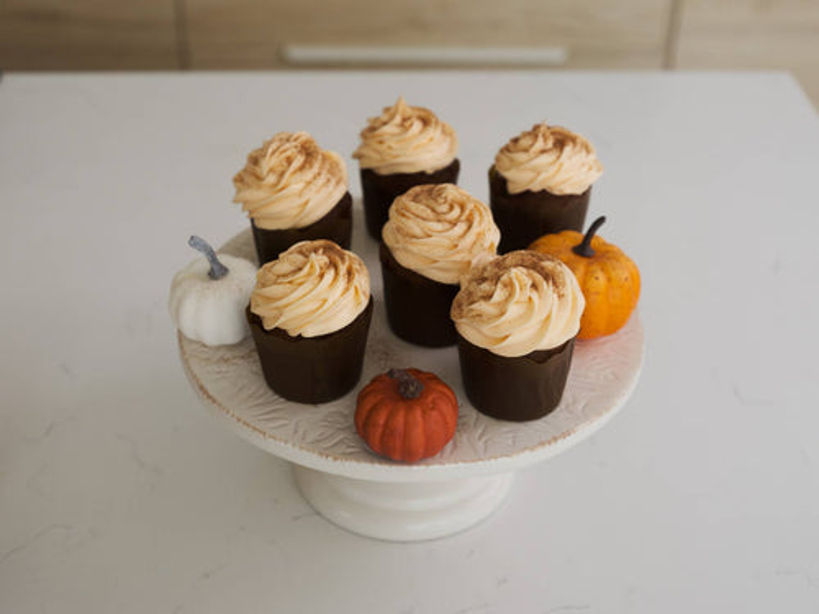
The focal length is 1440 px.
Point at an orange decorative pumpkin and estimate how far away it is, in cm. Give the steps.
Location: (597, 277)
Endpoints: (569, 231), (623, 325)
Size in pixels = √((623 - 569)² + (325 - 231)²) = 108 px
Physical size ≈ 5.8 cm
Distance = focal length × physical size / size in pixels = 1440 × 5.8 / 108 = 77.3 cm
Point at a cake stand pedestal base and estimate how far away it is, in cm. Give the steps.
Location: (402, 503)
Endpoints: (305, 498), (498, 505)
Size in pixels = √((498 - 305)² + (505 - 498)²) = 193 px
Physical size ≈ 10.7 cm
Distance = focal length × physical size / size in pixels = 1440 × 10.7 / 193 = 79.8 cm
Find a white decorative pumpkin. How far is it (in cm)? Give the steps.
Location: (212, 297)
Endpoints: (207, 344), (212, 249)
Size in pixels = √((212 - 207)² + (344 - 249)²) = 95 px
Physical size ≈ 5.0 cm
Distance = focal length × physical size / size in pixels = 1440 × 5.0 / 95 = 75.8 cm
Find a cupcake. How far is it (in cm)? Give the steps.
Location: (516, 334)
Endpoints: (506, 419), (526, 251)
Size in pixels = √((526 - 506)² + (419 - 251)²) = 169 px
Physical size ≈ 8.4 cm
Distance = focal length × physical size / size in pixels = 1440 × 8.4 / 169 = 71.6 cm
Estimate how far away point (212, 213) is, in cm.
104.2
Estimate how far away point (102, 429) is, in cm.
85.4
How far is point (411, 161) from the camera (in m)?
0.832
